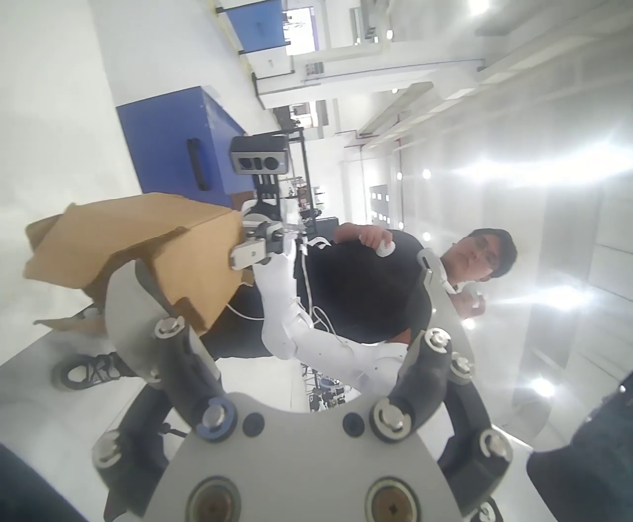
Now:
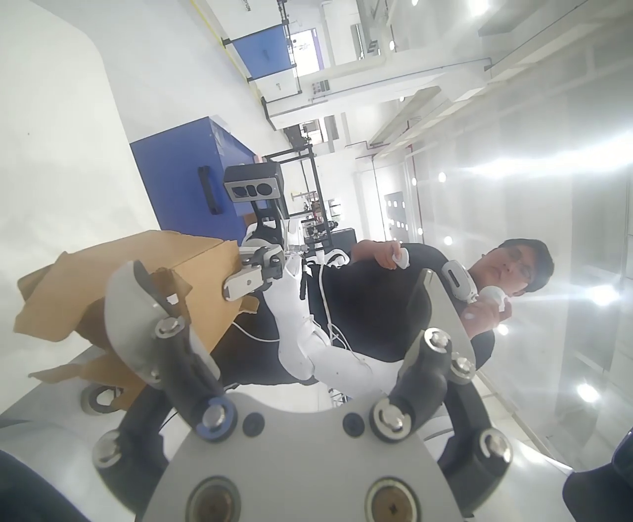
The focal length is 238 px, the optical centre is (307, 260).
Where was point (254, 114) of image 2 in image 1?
[243, 90]
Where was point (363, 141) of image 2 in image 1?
[353, 130]
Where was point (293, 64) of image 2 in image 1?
[288, 42]
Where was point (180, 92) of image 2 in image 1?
[167, 58]
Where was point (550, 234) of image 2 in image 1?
[522, 237]
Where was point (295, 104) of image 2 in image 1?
[287, 83]
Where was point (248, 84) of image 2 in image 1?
[239, 58]
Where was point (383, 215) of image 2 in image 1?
[366, 206]
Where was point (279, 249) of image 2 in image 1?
[280, 225]
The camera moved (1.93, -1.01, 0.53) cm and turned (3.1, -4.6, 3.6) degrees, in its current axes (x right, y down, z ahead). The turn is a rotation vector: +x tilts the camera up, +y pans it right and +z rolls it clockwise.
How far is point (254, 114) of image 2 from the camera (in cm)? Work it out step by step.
Match in image 1: (243, 90)
Lens distortion: small
Without the rotation = (243, 90) rotated by (-3.1, 4.6, -3.6) degrees = (255, 115)
Disparity in x = 255 − 254 = 1 px, too small to triangulate
Depth ≈ 484.3 cm
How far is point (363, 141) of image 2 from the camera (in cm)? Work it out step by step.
Match in image 1: (353, 130)
Lens distortion: small
Without the rotation = (353, 130) rotated by (-3.1, 4.6, -3.6) degrees = (364, 141)
Disparity in x = 364 − 363 = 1 px, too small to triangulate
Depth ≈ 719.5 cm
